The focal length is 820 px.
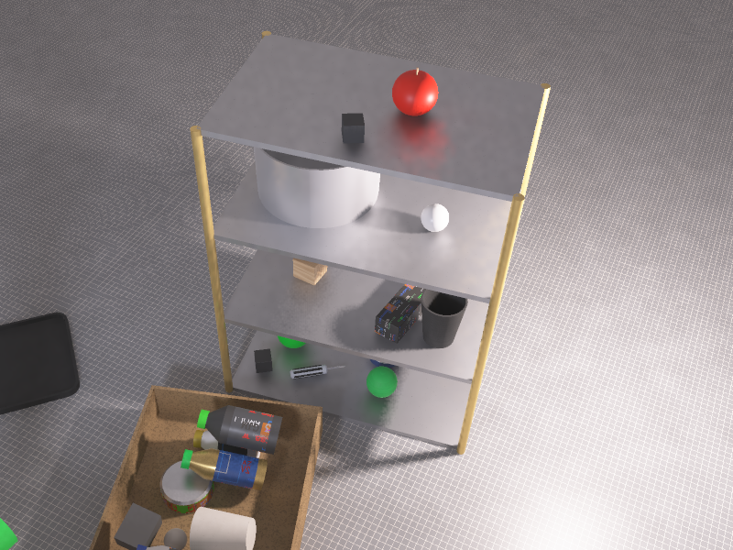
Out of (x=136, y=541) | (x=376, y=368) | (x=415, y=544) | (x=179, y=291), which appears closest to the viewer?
(x=136, y=541)

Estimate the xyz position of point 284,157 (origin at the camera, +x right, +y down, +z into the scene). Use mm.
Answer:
(-137, -196, 1368)

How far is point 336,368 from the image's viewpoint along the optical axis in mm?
1539

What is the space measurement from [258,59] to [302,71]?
7.3cm

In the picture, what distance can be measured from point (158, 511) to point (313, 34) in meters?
1.550

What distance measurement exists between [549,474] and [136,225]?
3.348 feet

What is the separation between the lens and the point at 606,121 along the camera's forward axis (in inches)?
85.51

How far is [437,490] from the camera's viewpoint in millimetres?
1390

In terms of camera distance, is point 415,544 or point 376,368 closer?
point 415,544

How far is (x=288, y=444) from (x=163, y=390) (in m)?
0.236

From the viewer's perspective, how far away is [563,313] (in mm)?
1687

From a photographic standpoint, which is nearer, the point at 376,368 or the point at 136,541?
the point at 136,541

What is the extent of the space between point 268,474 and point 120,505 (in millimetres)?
242

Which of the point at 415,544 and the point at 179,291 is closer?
the point at 415,544

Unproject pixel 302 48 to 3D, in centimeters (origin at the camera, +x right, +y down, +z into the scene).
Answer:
(-9.7, -34.6, 125.4)

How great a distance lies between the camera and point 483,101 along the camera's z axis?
117.5 centimetres

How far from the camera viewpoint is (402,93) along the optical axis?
110.4 centimetres

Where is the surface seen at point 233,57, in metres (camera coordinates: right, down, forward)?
(-0.376, -0.613, 2.314)

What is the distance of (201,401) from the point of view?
1.434 metres

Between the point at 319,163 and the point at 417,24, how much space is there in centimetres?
128.7

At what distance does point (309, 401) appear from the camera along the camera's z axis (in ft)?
4.902

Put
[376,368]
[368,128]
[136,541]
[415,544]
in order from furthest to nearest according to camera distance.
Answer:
[376,368], [415,544], [136,541], [368,128]

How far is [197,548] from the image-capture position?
1214 mm
